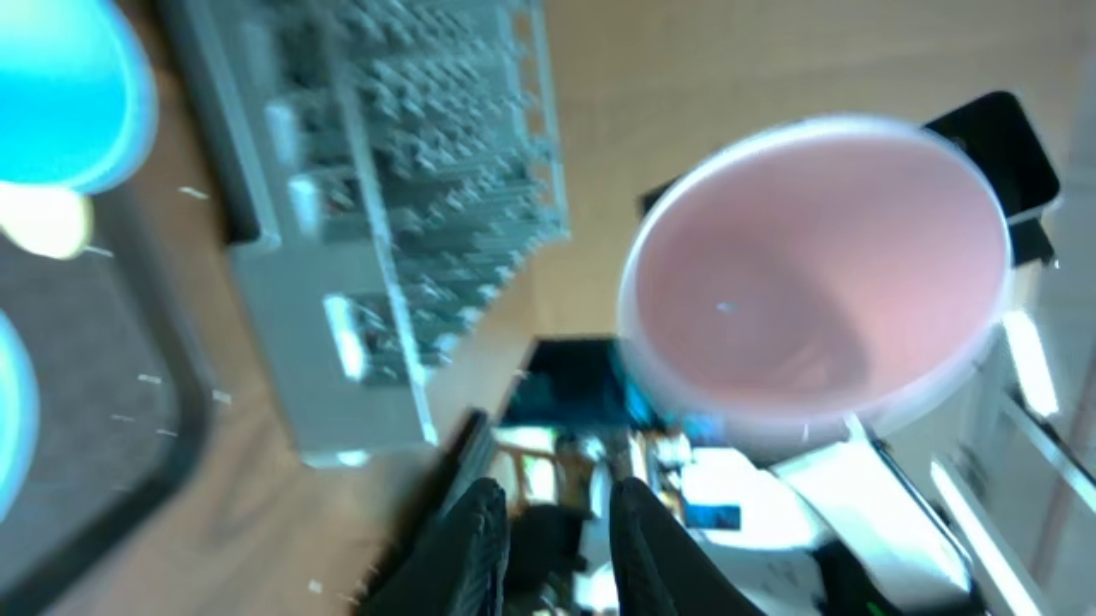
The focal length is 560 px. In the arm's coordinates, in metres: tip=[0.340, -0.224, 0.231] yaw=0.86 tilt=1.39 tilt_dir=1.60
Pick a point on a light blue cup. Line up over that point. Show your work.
Light blue cup: pixel (77, 86)
Where the gripper would land: left of the image
Gap right in the image ≈ 0.017 m
Gap up in the image ≈ 0.126 m
Image right, in the arm's axes = (cos(yaw), sin(yaw)) = (cos(0.86), sin(0.86)) = (0.652, 0.758)
Image up, in the arm's axes = (-sin(yaw), cos(yaw)) = (-0.758, 0.652)
Move = gap right × image right + gap up × image up = 0.017 × (0.652, 0.758) + 0.126 × (-0.758, 0.652) = (-0.084, 0.095) m
Goal = tip + move = (0.340, -0.224) + (-0.084, 0.095) = (0.256, -0.129) m
Distance to move = √((-0.084)² + 0.095²) = 0.127 m
Already lined up (within 0.02 m)? 0.127 ≥ 0.02, so no
